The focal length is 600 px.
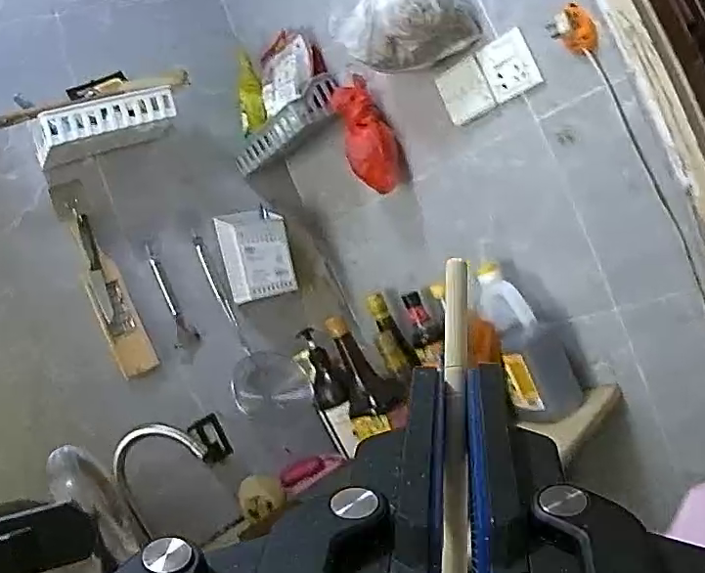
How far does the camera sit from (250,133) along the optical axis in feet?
3.638

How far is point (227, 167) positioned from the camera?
117.6 cm

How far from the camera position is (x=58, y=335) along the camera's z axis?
0.924 m

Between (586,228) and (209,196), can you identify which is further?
(209,196)

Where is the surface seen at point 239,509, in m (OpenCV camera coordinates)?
(-0.214, 0.405, 1.033)

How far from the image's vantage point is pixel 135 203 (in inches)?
41.29

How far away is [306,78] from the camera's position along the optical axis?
101.7 cm

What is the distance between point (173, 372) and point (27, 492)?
1.127 ft

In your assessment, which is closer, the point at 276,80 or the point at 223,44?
the point at 276,80

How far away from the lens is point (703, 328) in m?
0.720

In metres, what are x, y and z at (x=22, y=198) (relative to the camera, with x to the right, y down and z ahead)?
(-0.577, -0.135, 0.926)

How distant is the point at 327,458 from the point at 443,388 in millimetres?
1048

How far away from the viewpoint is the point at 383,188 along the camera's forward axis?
38.75 inches

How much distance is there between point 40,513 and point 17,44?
1096 millimetres

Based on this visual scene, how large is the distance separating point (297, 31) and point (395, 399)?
705mm

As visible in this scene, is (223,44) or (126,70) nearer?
(126,70)

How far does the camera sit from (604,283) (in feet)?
2.662

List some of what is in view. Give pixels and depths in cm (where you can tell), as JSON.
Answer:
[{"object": "pale wooden chopstick", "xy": [457, 550]}, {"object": "sink tap", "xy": [148, 430], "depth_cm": 79.1}]
